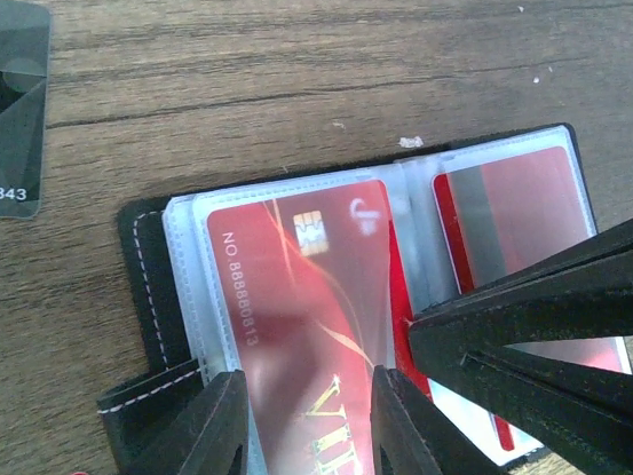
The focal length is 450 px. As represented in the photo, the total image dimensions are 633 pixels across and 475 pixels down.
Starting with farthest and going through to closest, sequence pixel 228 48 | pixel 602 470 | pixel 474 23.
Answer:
pixel 474 23
pixel 228 48
pixel 602 470

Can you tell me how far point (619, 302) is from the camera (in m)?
0.082

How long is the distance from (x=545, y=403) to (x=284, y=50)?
0.385 feet

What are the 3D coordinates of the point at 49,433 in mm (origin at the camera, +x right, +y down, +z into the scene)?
(-63, 46, 103)

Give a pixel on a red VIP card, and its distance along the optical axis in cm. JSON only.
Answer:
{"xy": [303, 309], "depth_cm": 11.2}

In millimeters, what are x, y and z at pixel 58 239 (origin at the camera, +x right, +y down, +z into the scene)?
(-63, 1, 107)

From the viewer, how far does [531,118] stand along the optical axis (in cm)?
16.3

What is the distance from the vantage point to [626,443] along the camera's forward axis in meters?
0.099

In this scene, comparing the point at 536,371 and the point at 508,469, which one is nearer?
the point at 536,371

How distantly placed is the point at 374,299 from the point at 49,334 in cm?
8.1

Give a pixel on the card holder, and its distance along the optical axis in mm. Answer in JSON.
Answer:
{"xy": [143, 275], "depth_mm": 113}

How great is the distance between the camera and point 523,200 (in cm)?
14.5

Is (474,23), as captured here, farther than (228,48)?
Yes

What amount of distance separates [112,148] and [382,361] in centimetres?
9.0

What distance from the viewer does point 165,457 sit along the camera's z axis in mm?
59

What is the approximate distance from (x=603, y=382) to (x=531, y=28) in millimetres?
127

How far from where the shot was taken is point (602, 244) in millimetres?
103

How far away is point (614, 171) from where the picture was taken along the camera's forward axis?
175mm

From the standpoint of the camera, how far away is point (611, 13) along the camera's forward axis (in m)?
0.183
